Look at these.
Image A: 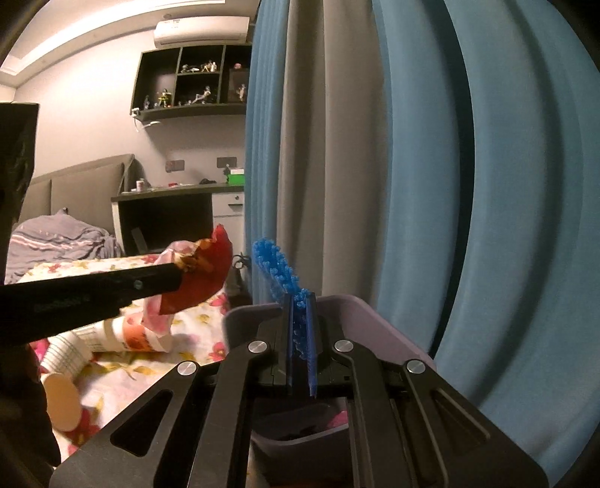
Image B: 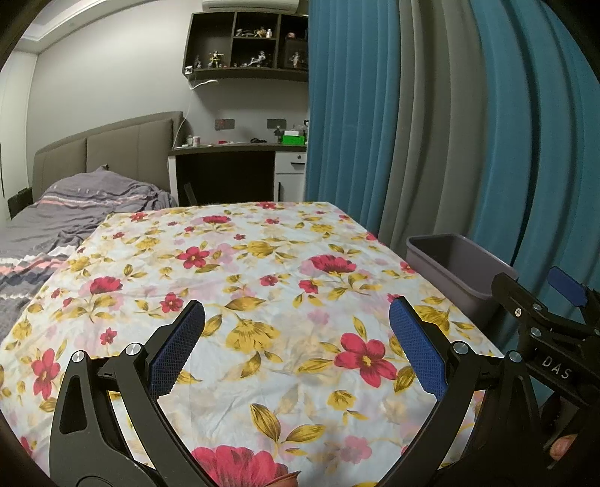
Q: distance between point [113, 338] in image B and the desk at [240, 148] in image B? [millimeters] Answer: 1349 mm
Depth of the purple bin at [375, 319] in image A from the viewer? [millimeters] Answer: 335 mm
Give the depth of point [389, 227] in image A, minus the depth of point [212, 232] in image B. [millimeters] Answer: -197 mm
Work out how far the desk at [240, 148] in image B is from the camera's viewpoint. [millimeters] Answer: 1349 mm
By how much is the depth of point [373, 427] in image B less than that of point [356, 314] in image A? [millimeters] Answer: 227 mm
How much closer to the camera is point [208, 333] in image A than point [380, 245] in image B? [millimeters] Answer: 176 mm
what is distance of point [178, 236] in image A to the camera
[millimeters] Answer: 1552 mm
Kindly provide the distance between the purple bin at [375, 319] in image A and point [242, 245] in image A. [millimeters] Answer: 1256 mm
